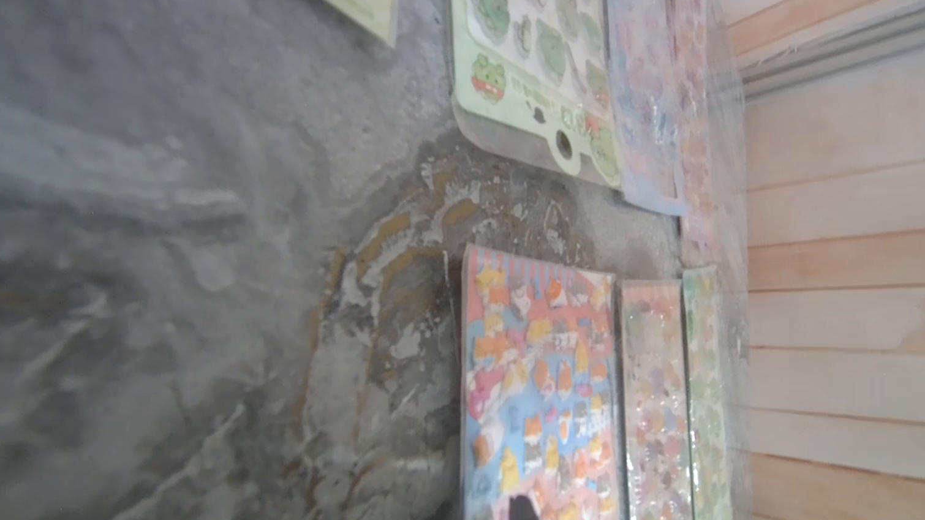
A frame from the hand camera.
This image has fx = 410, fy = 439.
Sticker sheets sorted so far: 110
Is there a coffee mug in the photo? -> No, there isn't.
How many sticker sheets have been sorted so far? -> So far, 110 sticker sheets have been sorted.
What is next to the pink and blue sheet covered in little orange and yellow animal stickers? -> Another shiny, pinkish sticker sheet is next to it.
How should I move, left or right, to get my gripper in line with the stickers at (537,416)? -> right
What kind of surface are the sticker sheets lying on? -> They are on a grey, marble-patterned surface.
